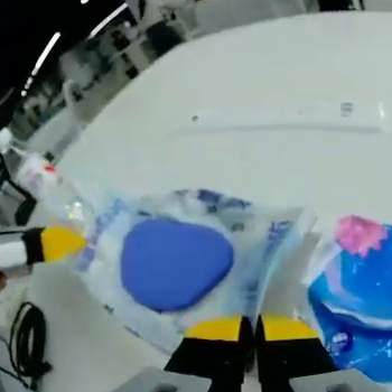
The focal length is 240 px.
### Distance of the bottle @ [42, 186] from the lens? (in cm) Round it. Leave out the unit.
29

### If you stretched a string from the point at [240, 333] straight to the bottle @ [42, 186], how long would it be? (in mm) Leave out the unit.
325

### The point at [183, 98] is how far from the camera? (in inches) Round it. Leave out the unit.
16

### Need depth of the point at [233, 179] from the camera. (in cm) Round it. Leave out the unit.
21

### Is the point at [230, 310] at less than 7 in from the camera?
yes

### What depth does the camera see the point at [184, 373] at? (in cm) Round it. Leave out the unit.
6

